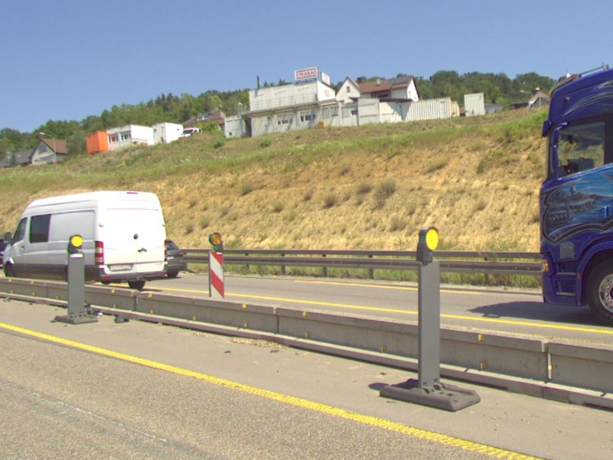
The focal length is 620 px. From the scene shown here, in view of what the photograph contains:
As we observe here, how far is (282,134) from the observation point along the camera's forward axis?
73.9m

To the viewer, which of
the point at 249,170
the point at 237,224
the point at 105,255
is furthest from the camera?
the point at 249,170

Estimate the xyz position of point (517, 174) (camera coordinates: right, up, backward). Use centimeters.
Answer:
(824, 209, -2371)

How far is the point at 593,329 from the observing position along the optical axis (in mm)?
8733

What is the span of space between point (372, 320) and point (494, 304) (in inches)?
127

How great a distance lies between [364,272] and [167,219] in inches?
248

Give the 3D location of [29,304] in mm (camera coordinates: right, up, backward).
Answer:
(-6196, -1620, -14595)

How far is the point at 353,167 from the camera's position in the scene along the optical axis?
32.1m

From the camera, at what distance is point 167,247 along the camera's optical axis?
1612cm

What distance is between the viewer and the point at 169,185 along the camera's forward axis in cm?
4468

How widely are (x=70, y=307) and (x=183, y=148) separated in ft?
194

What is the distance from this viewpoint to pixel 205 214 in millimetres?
36239

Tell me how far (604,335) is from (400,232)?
15.9 m

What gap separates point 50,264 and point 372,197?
48.2 feet

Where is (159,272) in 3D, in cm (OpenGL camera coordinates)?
(-366, -102, -1596)

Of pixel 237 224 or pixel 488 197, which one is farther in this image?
pixel 237 224

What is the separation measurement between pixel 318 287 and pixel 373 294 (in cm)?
243

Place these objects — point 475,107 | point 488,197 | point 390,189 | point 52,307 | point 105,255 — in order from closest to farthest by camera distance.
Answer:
1. point 52,307
2. point 105,255
3. point 488,197
4. point 390,189
5. point 475,107

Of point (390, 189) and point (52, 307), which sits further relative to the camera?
point (390, 189)

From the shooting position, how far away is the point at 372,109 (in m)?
71.0

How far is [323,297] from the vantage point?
14.4 metres

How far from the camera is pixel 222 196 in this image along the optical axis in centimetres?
3778

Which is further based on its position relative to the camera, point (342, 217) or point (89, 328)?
point (342, 217)
